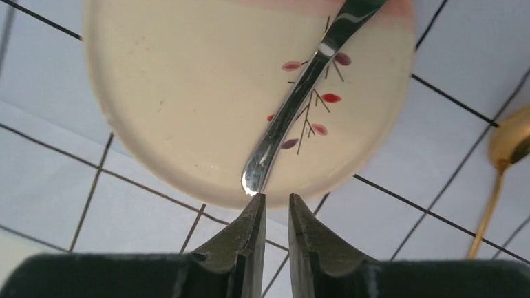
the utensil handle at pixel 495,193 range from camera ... 236 mm
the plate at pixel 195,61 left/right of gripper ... left
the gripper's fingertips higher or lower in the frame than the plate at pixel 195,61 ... lower
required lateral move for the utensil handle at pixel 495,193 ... right
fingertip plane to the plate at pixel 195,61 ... 94 mm
